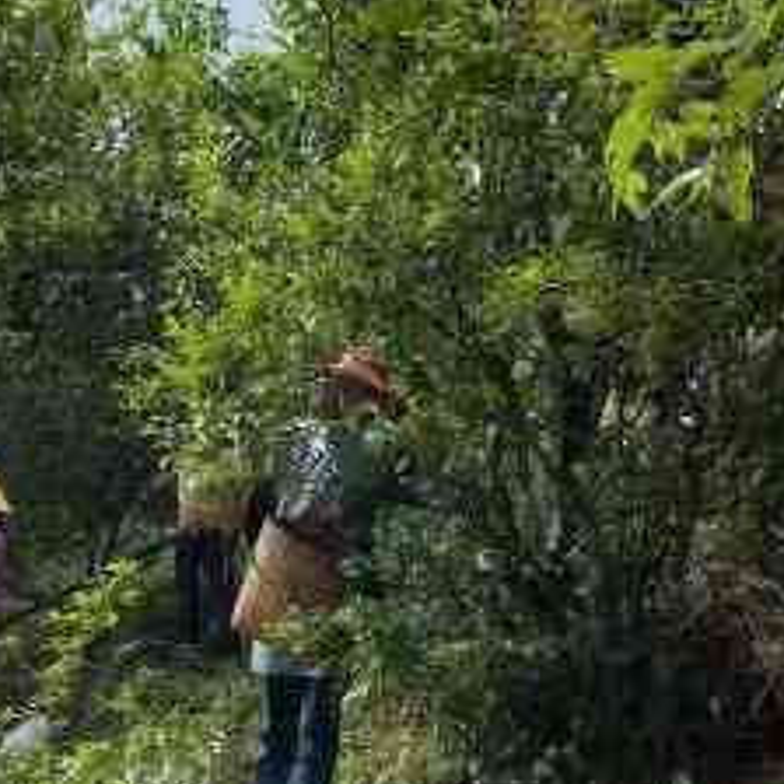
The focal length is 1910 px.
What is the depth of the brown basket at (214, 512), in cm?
657.4
